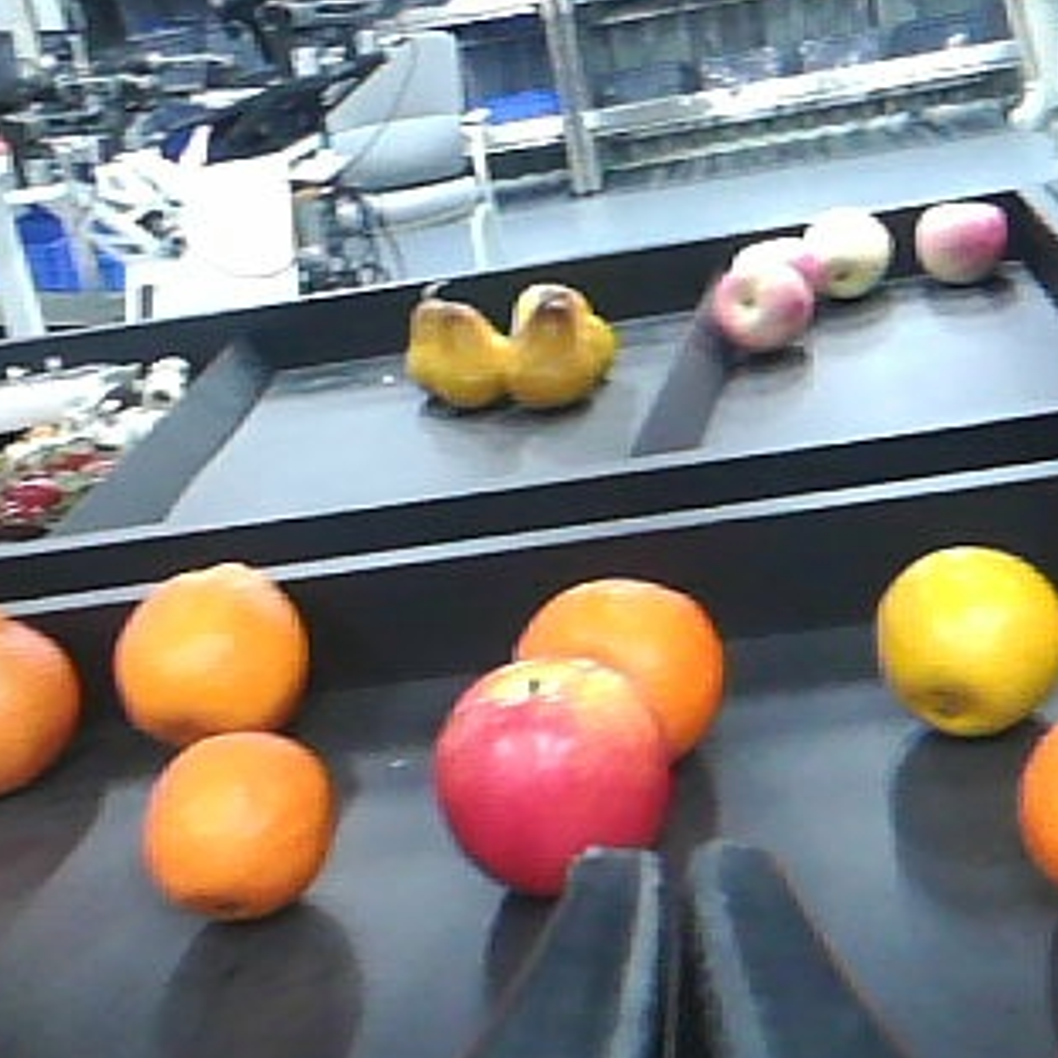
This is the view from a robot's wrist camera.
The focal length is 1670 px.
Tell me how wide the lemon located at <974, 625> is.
8.4 centimetres, roughly.
